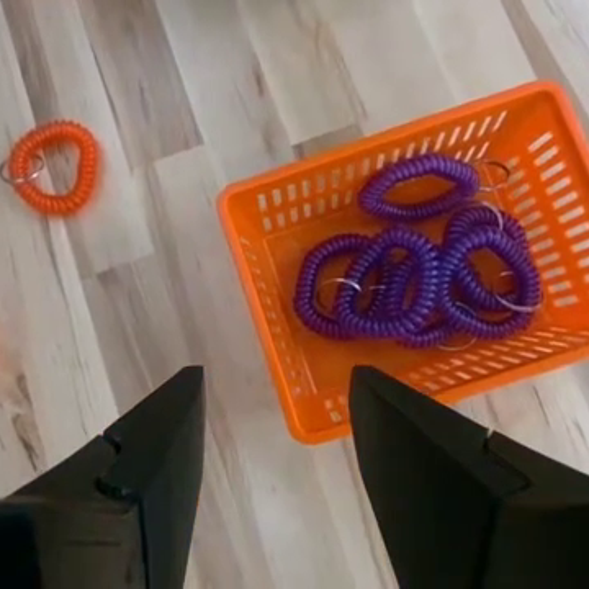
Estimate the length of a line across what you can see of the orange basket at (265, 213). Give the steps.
Actual size ≈ 11.3 cm
Edges: (397, 128), (482, 389)
Size in pixels = sqrt((482 - 397)^2 + (389 - 128)^2) = 274 px
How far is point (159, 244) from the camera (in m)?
0.289
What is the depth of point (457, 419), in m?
0.078
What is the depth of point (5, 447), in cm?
28.3
